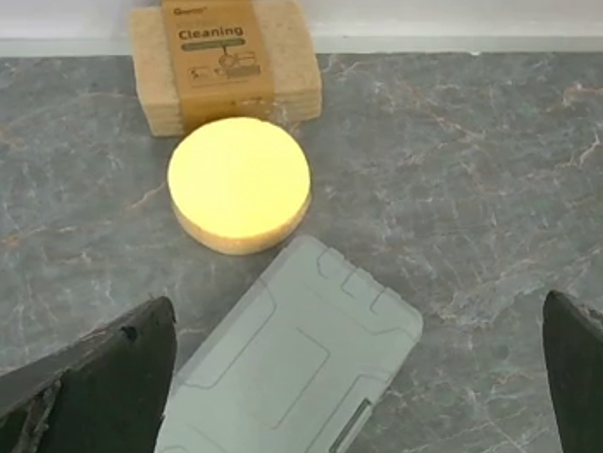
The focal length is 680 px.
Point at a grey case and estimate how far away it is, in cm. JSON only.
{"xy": [285, 381], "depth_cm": 45.3}
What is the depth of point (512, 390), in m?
0.53
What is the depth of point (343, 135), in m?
0.60
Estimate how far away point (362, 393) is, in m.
0.46
